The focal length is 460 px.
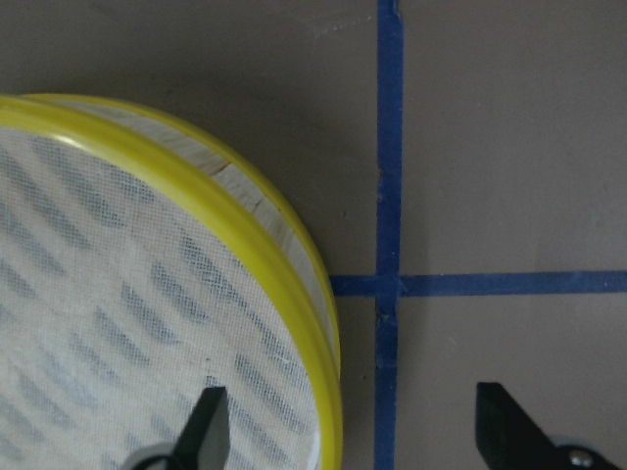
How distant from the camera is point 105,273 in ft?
0.571

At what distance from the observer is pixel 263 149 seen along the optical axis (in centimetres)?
18.3

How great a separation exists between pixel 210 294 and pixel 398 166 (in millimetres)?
89

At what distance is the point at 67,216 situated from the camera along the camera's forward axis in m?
0.167

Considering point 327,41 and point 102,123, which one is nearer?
point 102,123

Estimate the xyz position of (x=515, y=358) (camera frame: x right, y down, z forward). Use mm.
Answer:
(90, 56, 205)

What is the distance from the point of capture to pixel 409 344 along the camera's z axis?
20.5 cm

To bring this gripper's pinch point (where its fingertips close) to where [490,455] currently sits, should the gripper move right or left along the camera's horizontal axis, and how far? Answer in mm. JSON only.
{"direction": "right", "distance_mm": 41}

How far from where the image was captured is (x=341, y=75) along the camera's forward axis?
6.85 inches

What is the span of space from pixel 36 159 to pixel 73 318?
2.50 inches

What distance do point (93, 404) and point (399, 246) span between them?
14.5cm

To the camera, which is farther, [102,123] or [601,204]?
[601,204]

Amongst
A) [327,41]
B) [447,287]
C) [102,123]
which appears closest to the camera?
[102,123]

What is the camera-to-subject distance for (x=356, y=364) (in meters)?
0.208

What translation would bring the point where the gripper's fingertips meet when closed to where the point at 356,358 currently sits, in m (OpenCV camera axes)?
(0.007, -0.001, 0.048)

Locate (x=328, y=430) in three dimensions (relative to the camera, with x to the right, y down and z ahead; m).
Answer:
(0.004, 0.066, 0.153)

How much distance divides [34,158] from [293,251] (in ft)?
0.320

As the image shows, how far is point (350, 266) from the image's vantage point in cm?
19.5

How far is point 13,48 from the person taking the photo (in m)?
0.175

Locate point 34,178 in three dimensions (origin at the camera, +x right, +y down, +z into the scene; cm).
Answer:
(-10.0, -2.0, 16.2)

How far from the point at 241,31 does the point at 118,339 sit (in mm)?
129

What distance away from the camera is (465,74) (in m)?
0.173

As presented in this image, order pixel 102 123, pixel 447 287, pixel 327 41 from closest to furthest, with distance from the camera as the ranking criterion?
pixel 102 123 < pixel 327 41 < pixel 447 287

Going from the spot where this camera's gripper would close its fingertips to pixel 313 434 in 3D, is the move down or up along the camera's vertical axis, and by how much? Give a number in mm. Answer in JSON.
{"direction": "down", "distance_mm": 24}

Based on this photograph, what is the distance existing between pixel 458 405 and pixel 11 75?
0.237m

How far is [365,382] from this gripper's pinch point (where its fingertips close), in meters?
0.053

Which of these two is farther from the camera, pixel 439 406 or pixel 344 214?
pixel 439 406
